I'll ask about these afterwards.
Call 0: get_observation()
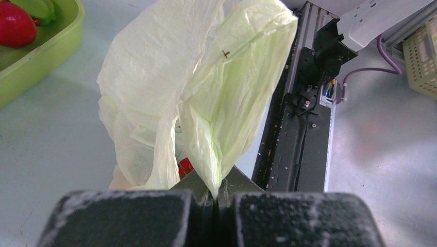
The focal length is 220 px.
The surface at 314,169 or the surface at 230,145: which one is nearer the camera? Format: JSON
{"estimate": "surface at 230,145"}
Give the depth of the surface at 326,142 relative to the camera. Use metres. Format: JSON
{"estimate_m": 0.497}
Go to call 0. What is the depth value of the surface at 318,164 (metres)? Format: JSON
{"estimate_m": 0.469}
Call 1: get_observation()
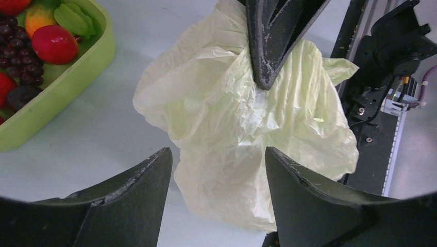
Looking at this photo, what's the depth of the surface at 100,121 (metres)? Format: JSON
{"estimate_m": 0.425}
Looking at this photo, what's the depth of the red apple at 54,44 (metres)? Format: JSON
{"estimate_m": 0.412}
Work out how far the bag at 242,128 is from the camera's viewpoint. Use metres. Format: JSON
{"estimate_m": 0.138}
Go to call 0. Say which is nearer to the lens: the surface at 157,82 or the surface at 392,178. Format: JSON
{"estimate": "surface at 157,82"}
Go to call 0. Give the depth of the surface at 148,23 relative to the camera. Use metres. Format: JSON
{"estimate_m": 0.222}
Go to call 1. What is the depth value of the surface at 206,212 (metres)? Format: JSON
{"estimate_m": 0.181}
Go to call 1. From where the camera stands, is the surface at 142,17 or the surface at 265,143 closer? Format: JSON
{"estimate": "surface at 265,143"}
